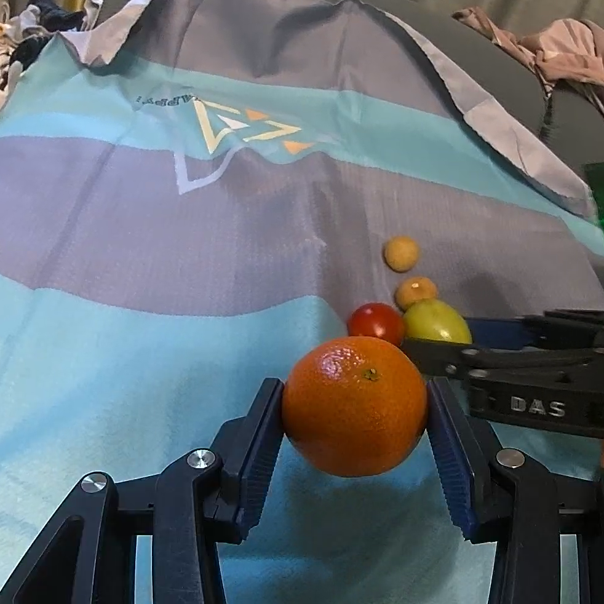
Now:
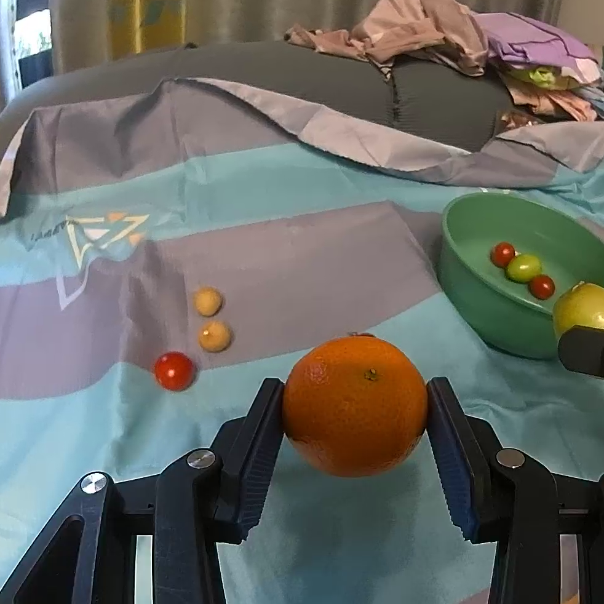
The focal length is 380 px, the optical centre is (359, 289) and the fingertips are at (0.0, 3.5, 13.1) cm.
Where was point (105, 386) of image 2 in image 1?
[278, 325]
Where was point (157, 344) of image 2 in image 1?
[344, 289]
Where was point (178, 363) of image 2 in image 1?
[389, 321]
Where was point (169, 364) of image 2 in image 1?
[376, 319]
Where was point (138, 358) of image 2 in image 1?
[331, 298]
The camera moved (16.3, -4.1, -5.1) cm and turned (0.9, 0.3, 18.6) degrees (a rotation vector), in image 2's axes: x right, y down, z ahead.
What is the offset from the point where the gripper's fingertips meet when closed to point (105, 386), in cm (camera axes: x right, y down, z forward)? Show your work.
Same point in image 1: (278, 325)
Lens distortion: too large to triangulate
Depth by eye ~ 23.5 cm
Right of the camera ~ -19.4 cm
Down from the camera ~ 7.4 cm
Offset = (right, down, depth) - fingertips = (-19.4, 7.4, 23.5) - (0.0, 3.5, 13.1) = (-19.4, 3.9, 10.4) cm
Would closing now pinch that exact spot? no
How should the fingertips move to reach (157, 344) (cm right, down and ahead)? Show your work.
Same point in image 1: (344, 289)
Lens distortion: too large to triangulate
Depth by eye ~ 28.8 cm
Right of the camera ~ -17.2 cm
Down from the camera ~ 4.7 cm
Offset = (right, down, depth) - fingertips = (-17.2, 4.7, 28.8) - (0.0, 3.5, 13.1) = (-17.2, 1.2, 15.7) cm
Would closing now pinch that exact spot? no
